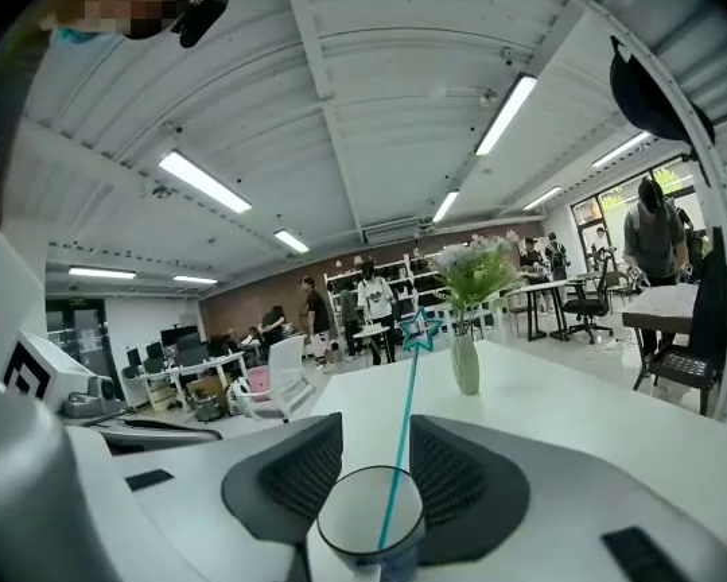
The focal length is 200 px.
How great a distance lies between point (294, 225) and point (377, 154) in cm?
245.6

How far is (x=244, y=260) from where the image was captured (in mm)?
5191

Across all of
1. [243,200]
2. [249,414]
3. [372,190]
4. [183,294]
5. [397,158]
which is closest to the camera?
[249,414]

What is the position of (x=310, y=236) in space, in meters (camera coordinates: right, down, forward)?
(-1.366, -1.413, 5.135)

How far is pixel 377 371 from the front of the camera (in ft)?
2.429

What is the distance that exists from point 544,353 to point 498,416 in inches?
113.33

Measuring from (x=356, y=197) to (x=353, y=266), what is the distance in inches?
71.86

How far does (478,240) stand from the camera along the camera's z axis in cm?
36.5

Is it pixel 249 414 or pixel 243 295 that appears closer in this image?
pixel 249 414

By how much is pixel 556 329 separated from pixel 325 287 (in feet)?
16.630

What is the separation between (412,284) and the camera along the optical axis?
5.210 meters

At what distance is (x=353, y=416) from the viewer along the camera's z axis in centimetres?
43.4

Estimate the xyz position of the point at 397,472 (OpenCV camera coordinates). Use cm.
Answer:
(4.9, 26.4, 22.9)

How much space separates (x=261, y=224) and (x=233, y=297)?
8.419 ft

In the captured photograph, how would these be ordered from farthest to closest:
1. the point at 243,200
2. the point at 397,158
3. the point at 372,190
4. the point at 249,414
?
1. the point at 372,190
2. the point at 397,158
3. the point at 243,200
4. the point at 249,414

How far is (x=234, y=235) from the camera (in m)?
3.920

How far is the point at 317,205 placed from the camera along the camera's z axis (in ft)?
12.633

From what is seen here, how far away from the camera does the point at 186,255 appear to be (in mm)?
3839

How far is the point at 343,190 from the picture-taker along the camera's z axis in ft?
11.799

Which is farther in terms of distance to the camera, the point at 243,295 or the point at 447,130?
the point at 243,295

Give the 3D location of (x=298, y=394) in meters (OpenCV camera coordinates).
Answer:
(-0.602, 0.925, 1.664)

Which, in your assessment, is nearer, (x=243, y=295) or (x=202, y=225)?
(x=202, y=225)

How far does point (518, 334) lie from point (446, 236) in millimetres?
3166
